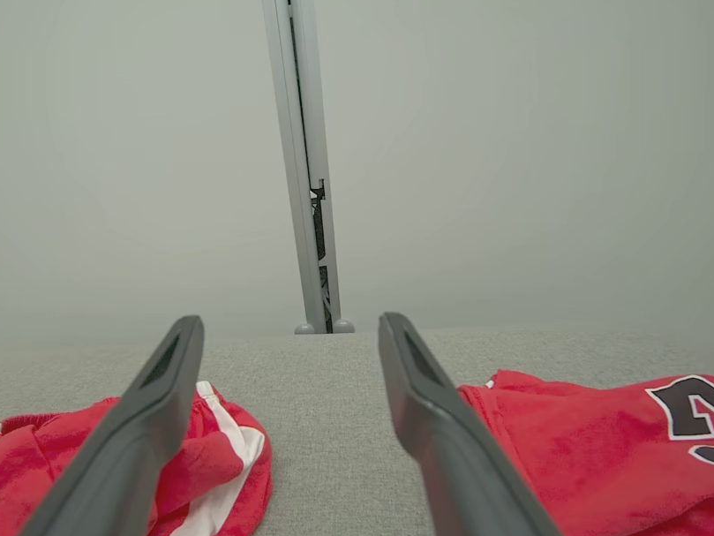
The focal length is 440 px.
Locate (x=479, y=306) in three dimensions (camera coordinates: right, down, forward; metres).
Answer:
(0.208, 0.067, 0.803)

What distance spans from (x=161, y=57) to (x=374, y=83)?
1.097 feet

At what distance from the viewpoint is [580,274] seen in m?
0.778

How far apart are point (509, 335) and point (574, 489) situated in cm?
25.4

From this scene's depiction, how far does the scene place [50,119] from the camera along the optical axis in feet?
2.165

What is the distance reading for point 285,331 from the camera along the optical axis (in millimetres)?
811

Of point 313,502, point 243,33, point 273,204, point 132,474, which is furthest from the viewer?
point 273,204

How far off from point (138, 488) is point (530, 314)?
81.0cm

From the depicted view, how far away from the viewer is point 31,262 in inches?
29.49

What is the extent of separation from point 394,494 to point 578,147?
0.609m

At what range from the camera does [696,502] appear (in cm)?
23.2

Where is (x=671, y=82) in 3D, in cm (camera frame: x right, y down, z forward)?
(43.8, -26.1, 66.8)

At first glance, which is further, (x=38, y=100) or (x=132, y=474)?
(x=38, y=100)

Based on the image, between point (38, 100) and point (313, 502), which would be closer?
point (313, 502)

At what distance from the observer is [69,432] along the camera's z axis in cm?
21.8

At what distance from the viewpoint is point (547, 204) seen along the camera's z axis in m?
0.736

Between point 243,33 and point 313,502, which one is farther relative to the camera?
point 243,33

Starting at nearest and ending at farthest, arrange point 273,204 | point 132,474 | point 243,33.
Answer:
1. point 132,474
2. point 243,33
3. point 273,204

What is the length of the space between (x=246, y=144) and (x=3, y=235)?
509 mm

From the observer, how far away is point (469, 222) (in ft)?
2.455

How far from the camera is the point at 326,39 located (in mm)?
646

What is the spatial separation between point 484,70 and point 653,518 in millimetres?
596

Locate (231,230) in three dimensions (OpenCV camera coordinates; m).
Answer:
(-0.217, -0.063, 0.741)
